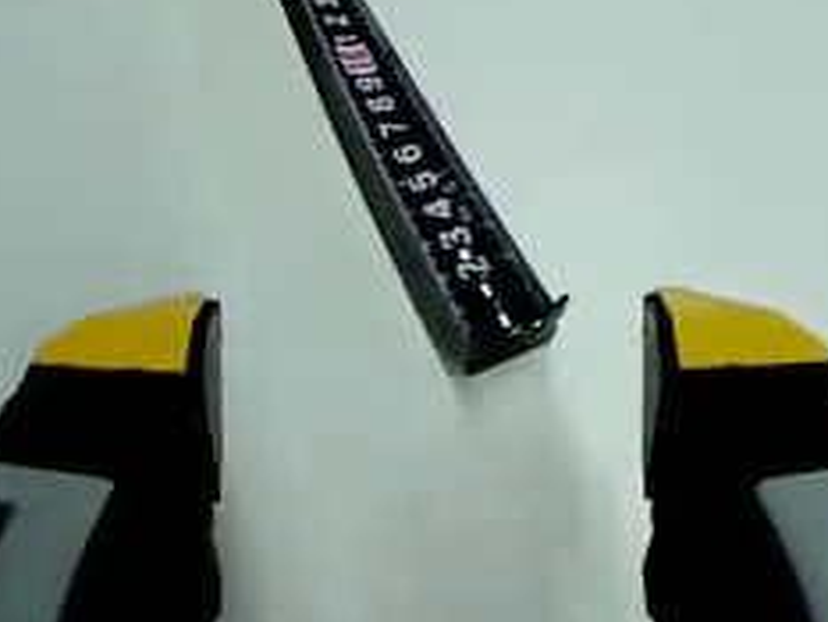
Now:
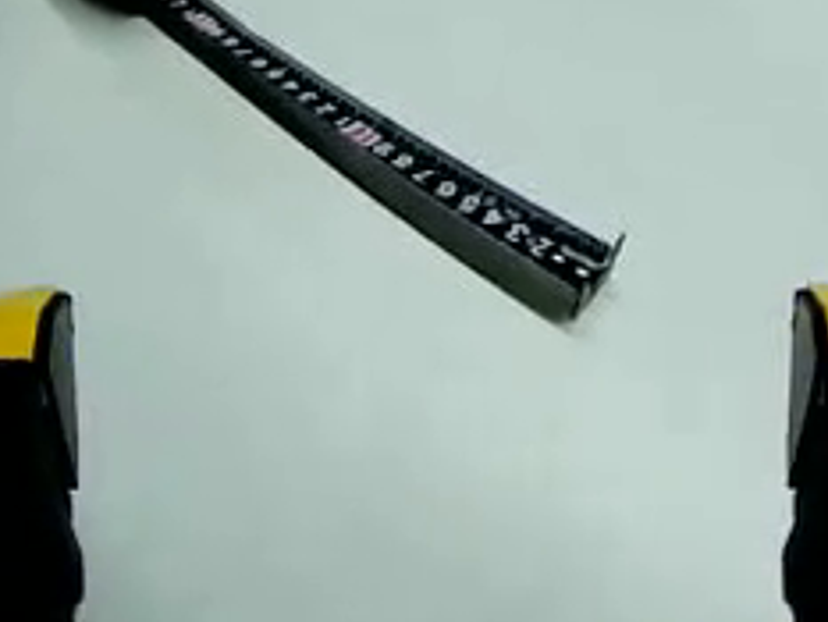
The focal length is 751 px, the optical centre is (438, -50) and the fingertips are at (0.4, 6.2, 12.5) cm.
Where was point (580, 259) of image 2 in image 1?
[509, 305]
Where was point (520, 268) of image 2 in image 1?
[433, 281]
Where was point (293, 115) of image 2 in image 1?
[303, 17]
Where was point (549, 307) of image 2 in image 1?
[445, 345]
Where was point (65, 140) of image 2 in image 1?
out of view
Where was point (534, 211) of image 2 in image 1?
[490, 220]
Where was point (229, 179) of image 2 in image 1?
[211, 65]
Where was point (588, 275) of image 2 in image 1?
[506, 331]
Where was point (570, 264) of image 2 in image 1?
[494, 305]
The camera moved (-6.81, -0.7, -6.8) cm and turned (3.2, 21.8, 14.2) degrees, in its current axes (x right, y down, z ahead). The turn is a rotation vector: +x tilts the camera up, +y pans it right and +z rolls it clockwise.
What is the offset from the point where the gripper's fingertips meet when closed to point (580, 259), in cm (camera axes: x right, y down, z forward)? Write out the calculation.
In image 1: (509, 305)
Lens distortion: significant, but it mostly cancels in the depth
Corrected for the turn = (509, 305) rotated by (-3.2, -21.8, -14.2) degrees = (315, 370)
Parallax in x = 315 - 580 = -265 px
Pixels from centre = 315 - 438 = -123 px
Depth = (focal length × move right - pixels from centre × move ahead) / parallax = (751 × (-6.81) - (-123) × (-6.8)) / (-265) = (-5114.31 - 836.4) / (-265) = -5950.71 / (-265) = 22.5 cm
Right of the camera ≈ 4.6 cm
Down from the camera ≈ 10.0 cm
Offset = (right, down, depth) - fingertips = (4.6, 10.0, 22.5) - (0.4, 6.2, 12.5) = (4.2, 3.8, 10.0) cm
Between the fingers? no
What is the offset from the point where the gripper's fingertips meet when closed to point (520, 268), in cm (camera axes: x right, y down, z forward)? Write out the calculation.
In image 1: (433, 281)
Lens distortion: significant, but it mostly cancels in the depth
Corrected for the turn = (433, 281) rotated by (-3.2, -21.8, -14.2) degrees = (229, 381)
Parallax in x = 229 - 520 = -291 px
Pixels from centre = 229 - 438 = -209 px
Depth = (focal length × move right - pixels from centre × move ahead) / parallax = (751 × (-6.81) - (-209) × (-6.8)) / (-291) = (-5114.31 - 1421.2) / (-291) = -6535.51 / (-291) = 22.5 cm
Right of the camera ≈ 2.6 cm
Down from the camera ≈ 10.2 cm
Offset = (right, down, depth) - fingertips = (2.6, 10.2, 22.5) - (0.4, 6.2, 12.5) = (2.2, 4.0, 10.0) cm
Between the fingers? no
